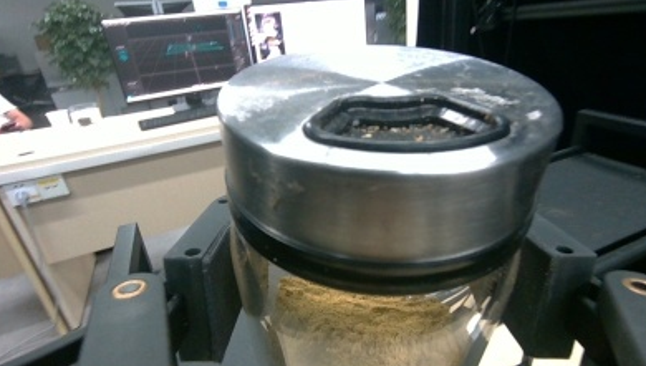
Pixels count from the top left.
### Estimate the camera's range to the spot at x=131, y=103. (Unit: feet) Return JSON.
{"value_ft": 5.6}

### State how much farther from the camera the spot at x=116, y=62 is than the spot at x=58, y=176. (Unit: feet) Return JSON.
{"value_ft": 1.2}

### Please tell me the depth of the spot at x=38, y=260 as seen from the camera. (Unit: feet) Return JSON.
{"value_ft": 4.4}

### Find the distance between the spot at x=153, y=153 and the camera. (Unit: feet) Return JSON.
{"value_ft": 4.5}

